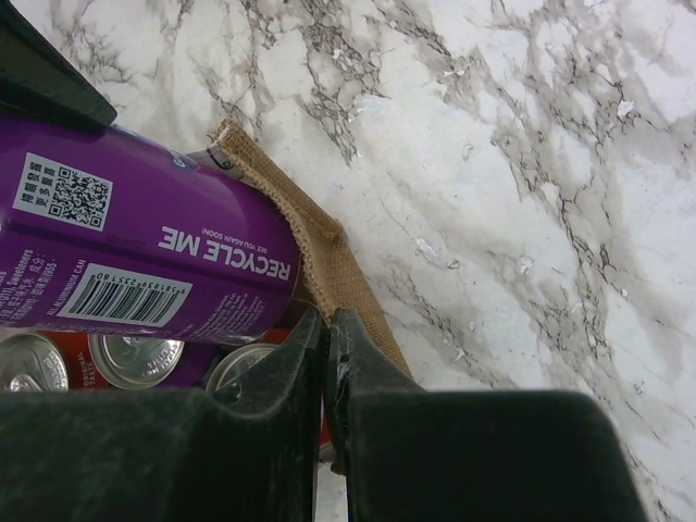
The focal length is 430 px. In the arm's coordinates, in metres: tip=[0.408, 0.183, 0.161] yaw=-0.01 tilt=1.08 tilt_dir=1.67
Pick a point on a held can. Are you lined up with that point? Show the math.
Held can: pixel (141, 250)
Going straight down, the gripper lands at: (379, 328)
Offset right in the picture ≈ -0.042 m
Offset up in the picture ≈ 0.016 m
Picture right, in the arm's axes = (cos(yaw), sin(yaw)) = (cos(-0.01), sin(-0.01)) = (1.000, -0.010)
Picture up, in the arm's axes = (-sin(yaw), cos(yaw)) = (0.010, 1.000)
Move = offset right × picture right + offset up × picture up = -0.042 × (1.000, -0.010) + 0.016 × (0.010, 1.000) = (-0.042, 0.016) m
New position = tip + move = (0.408, 0.183) + (-0.042, 0.016) = (0.366, 0.199) m
Distance to move = √((-0.042)² + 0.016²) = 0.045 m
Lined up (within 0.02 m)? 0.045 ≥ 0.02, so no
